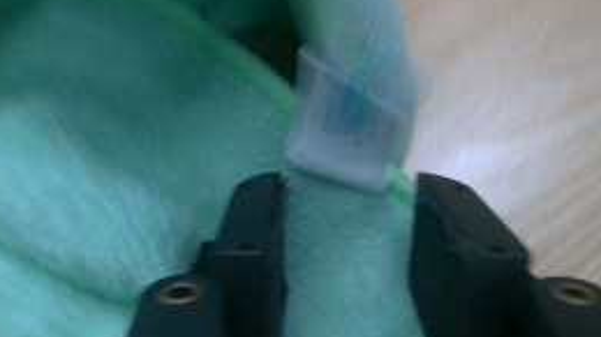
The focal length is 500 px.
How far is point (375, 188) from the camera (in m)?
0.103
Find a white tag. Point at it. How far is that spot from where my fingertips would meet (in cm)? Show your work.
Where the fingertips would meet: pixel (362, 252), depth ≈ 11.2 cm
White tag: pixel (347, 130), depth ≈ 10.4 cm
Forward = object depth - fingertip depth = 10.4 - 11.2 = -0.8 cm
Right of the fingertips ≈ -0.4 cm
Down from the fingertips ≈ -2.6 cm
Straight-line distance = √(forward² + right² + down²) = √((-0.8)² + (-0.4)² + (-2.6)²) = 2.7 cm
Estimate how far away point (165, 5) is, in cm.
11.7
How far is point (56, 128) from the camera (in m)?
0.102
